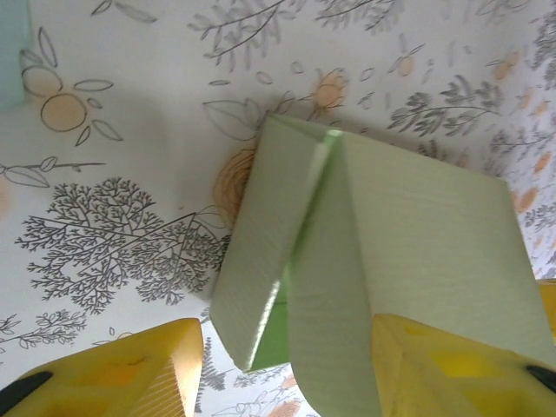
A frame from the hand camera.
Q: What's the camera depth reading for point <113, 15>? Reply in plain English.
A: Roughly 10.1 cm.
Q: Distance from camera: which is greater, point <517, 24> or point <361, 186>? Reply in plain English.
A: Point <517, 24> is the more distant one.
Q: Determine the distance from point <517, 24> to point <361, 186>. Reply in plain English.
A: Around 17.5 cm.
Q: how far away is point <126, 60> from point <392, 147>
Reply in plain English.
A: Around 10.0 cm.
